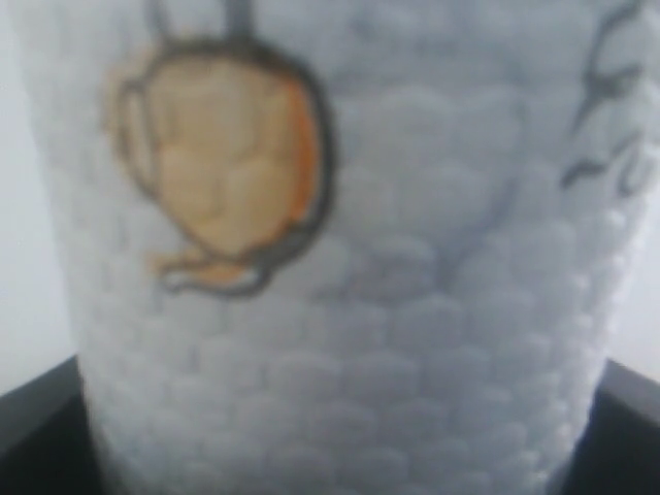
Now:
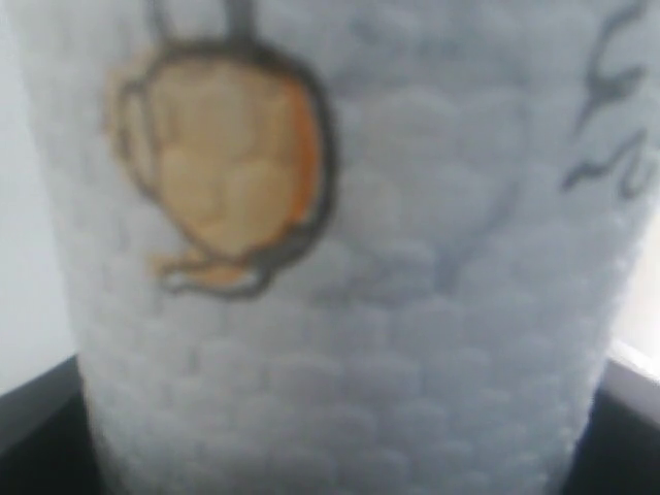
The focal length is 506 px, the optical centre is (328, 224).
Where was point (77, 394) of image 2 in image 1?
on the gripper
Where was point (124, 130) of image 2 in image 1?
moved
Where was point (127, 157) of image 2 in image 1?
moved
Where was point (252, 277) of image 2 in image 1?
moved
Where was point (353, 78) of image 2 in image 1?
moved
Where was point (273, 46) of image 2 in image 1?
moved
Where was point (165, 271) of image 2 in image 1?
moved
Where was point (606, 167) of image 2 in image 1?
moved
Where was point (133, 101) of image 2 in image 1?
moved
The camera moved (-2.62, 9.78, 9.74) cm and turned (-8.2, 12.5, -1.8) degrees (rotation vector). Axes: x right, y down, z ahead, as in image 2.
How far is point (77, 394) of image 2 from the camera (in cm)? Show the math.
In image 1: it moves with the camera, so can't triangulate
Estimated depth ≈ 7.2 cm
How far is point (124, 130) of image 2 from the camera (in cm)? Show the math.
In image 1: it moved, so can't triangulate
Estimated depth ≈ 5.0 cm
